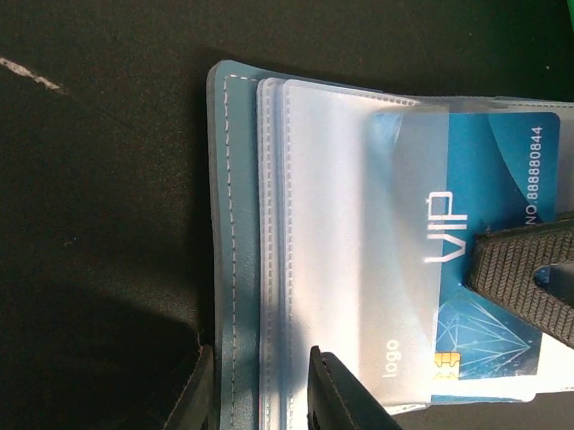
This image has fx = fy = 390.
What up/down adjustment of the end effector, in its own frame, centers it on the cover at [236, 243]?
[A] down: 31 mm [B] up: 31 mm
[B]
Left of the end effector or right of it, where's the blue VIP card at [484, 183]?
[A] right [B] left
[A]
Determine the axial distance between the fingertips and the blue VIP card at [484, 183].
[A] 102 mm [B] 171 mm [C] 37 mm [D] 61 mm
[C]
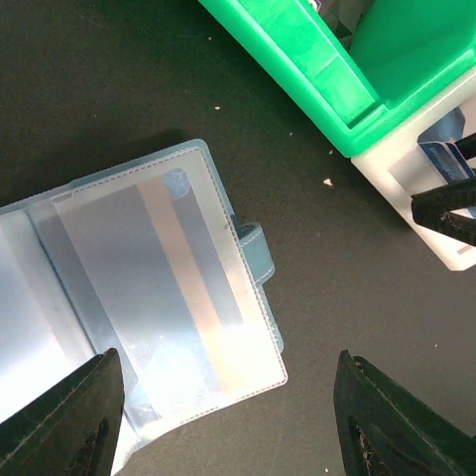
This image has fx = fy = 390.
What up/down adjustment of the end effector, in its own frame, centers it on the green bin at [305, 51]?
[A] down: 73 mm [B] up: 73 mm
[B]
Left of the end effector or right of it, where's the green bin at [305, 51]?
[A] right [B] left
[A]
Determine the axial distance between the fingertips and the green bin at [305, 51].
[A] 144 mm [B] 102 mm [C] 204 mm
[B]
